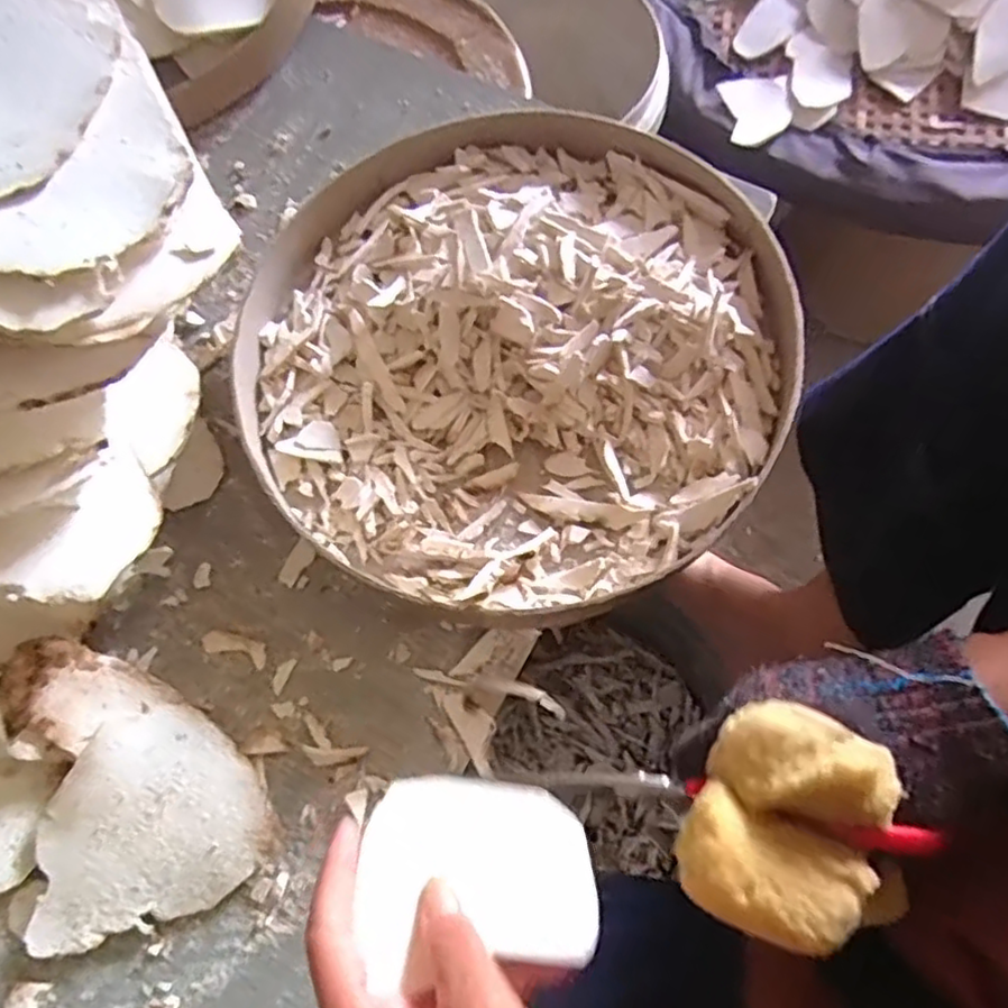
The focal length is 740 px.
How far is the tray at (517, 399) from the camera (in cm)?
41.4
